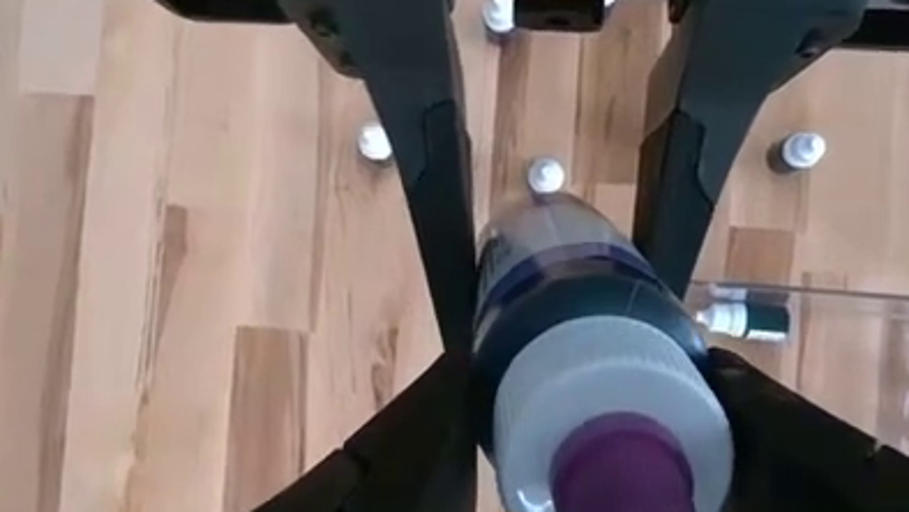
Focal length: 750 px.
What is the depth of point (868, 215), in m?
0.42
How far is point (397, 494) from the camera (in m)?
0.07
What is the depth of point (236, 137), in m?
0.42
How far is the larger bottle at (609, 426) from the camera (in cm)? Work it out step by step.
Physical size ≈ 2.7 cm
Opposite edges: (492, 459), (715, 398)
Size in pixels = √((715 - 492)² + (459 - 398)²) = 231 px
Distance from the camera = focal length · physical size / size in pixels = 750 · 2.7 / 231 = 8.8 cm
